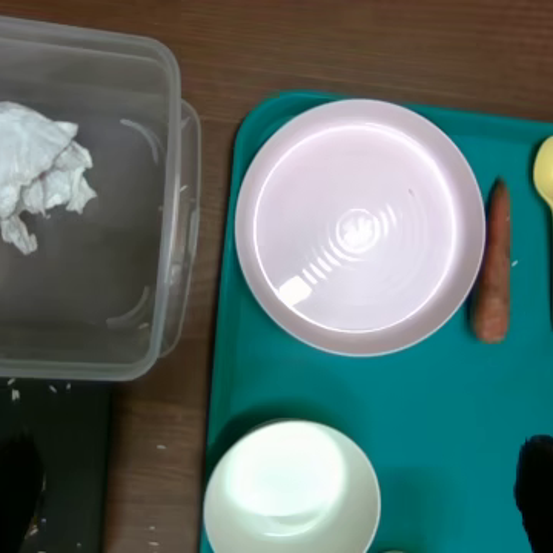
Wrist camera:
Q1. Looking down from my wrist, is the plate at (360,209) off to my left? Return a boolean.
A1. False

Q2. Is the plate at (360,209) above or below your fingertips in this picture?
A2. Above

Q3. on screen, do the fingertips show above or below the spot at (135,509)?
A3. Above

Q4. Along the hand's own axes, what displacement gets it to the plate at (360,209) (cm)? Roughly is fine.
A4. 6 right; 5 down; 29 forward

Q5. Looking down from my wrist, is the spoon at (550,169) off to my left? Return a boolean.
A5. False

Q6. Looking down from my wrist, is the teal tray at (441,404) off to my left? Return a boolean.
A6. False

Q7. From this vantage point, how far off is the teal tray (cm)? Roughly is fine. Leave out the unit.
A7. 39

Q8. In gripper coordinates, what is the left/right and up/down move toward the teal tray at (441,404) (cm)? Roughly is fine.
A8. 13 right; 19 down

